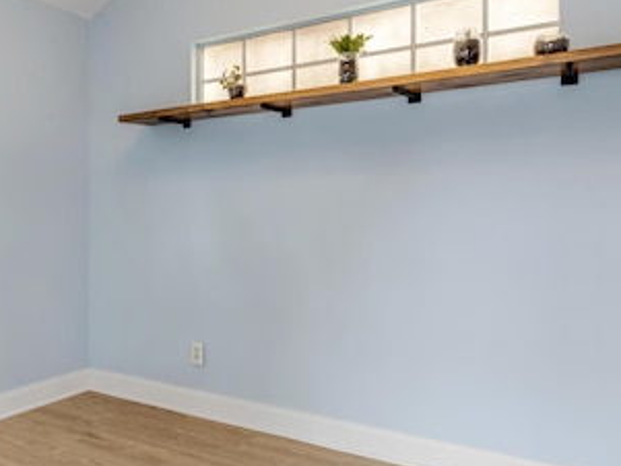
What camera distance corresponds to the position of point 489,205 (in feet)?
8.82

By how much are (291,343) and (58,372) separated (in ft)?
4.87

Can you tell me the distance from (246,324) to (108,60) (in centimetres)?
186

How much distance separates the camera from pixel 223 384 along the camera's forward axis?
127 inches

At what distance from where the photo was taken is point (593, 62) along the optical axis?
2352 mm

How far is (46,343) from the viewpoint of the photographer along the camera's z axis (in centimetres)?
329

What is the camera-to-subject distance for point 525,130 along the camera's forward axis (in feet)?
8.63

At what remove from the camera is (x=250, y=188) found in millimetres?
3144

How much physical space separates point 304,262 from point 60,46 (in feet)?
6.53

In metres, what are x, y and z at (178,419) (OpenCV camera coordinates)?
(-0.74, 1.03, 3.20)

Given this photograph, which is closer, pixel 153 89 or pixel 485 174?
pixel 485 174

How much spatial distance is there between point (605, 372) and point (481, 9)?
154 centimetres

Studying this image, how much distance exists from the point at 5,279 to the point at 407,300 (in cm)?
211

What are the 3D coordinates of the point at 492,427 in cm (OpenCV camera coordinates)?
(71, 81, 271)

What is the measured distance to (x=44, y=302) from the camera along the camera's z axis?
3.27 metres

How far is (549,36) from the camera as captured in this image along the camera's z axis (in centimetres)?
243

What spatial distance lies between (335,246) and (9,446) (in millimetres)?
1855

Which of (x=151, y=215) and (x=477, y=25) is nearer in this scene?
(x=477, y=25)

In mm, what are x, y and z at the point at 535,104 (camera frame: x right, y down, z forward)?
(858, -519, 2614)

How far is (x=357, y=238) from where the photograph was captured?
2.92 meters

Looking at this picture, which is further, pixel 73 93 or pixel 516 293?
pixel 73 93
